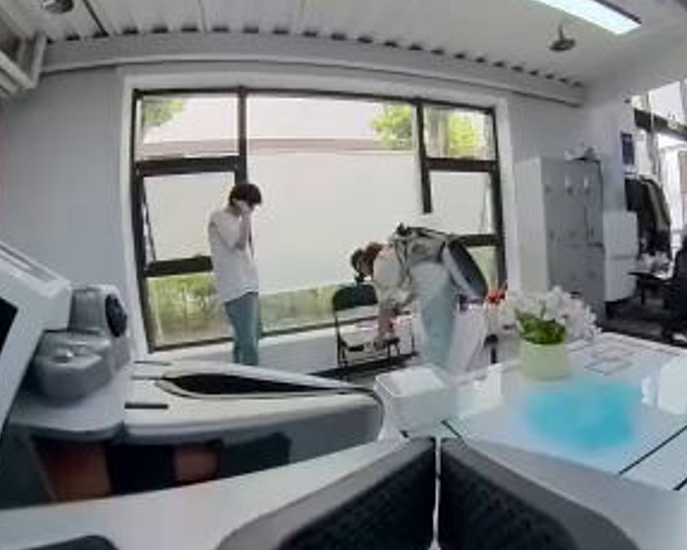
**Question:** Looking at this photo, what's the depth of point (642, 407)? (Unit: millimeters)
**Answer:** 491 mm

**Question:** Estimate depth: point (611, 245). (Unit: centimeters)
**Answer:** 319.0 cm

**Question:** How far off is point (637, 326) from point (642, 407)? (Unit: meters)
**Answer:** 3.333 m

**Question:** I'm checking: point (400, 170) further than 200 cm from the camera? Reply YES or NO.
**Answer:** YES

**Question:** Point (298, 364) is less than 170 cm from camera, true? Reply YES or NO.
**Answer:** NO

